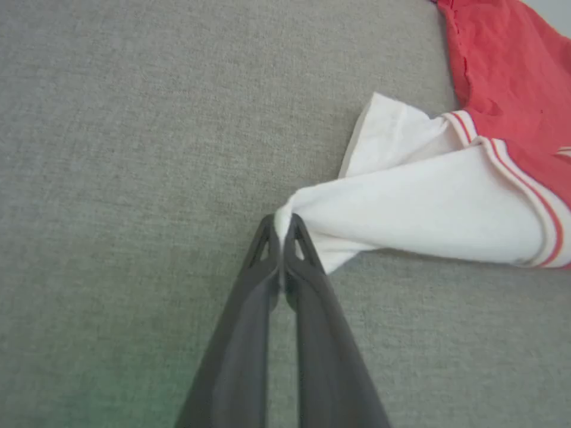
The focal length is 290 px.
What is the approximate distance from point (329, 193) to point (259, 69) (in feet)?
0.287

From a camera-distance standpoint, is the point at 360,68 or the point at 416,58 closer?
the point at 360,68

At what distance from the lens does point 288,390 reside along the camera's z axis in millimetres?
110

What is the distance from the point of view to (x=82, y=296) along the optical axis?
0.337 feet

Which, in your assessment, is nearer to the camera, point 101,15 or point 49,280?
point 49,280

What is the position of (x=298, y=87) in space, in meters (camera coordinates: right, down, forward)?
(0.007, -0.073, 0.165)

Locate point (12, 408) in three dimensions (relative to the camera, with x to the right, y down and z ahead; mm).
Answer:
(-89, 64, 87)

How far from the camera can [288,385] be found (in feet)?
0.363

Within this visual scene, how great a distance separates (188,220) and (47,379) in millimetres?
72

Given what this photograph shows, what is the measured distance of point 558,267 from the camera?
0.162 meters

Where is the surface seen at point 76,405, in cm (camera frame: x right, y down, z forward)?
(-6.9, 6.4, 9.3)

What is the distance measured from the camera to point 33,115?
0.399ft

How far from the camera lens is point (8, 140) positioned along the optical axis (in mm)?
115

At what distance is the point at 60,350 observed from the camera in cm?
9.6

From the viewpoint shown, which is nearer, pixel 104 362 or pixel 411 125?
pixel 104 362

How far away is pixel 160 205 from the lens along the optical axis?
12.1cm

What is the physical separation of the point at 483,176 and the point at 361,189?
74 millimetres

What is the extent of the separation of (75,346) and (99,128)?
9.1 cm

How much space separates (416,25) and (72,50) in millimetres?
243

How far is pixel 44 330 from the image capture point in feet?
0.316

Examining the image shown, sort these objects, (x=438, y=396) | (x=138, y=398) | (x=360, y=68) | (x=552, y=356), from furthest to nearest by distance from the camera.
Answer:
1. (x=360, y=68)
2. (x=552, y=356)
3. (x=438, y=396)
4. (x=138, y=398)

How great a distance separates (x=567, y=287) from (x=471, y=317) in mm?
73

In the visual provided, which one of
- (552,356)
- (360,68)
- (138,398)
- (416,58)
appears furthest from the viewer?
(416,58)
